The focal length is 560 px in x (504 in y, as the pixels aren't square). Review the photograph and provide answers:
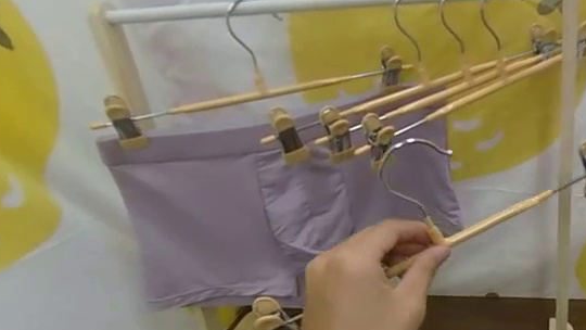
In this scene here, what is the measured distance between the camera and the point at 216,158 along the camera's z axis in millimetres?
599

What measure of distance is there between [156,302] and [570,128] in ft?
1.63

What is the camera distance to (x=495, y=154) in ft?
2.06

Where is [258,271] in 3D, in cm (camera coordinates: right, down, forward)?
(-4.0, 13.2, 64.4)

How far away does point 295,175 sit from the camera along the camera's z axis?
624mm

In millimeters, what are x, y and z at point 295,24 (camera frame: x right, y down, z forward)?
(7, -160, 640)

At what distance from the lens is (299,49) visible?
65.1cm

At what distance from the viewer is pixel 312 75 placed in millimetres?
652

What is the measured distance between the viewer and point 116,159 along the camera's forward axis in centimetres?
58.3

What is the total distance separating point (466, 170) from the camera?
643 millimetres

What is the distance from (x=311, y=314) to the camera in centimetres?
32.7

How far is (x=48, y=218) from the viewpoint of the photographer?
1.805ft

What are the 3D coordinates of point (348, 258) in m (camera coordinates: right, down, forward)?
(0.030, 0.058, 0.320)
